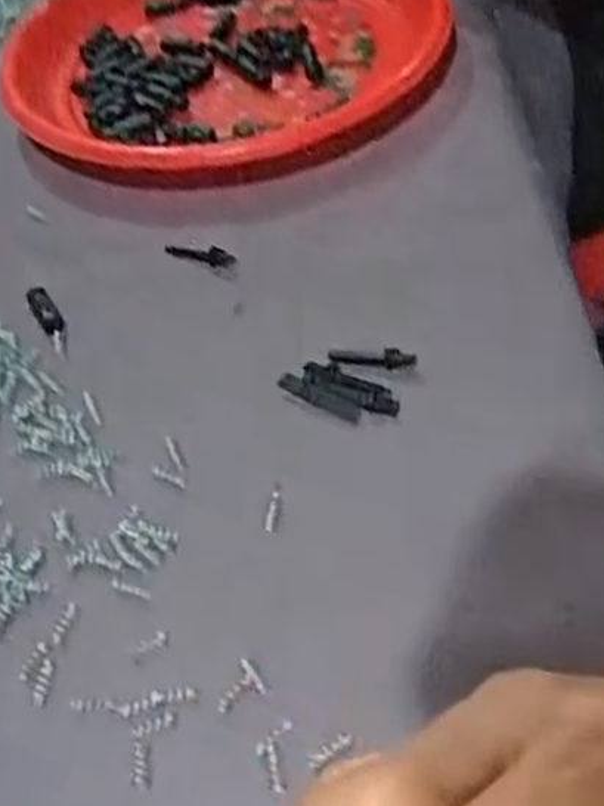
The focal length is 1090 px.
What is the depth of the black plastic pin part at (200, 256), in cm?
47.4
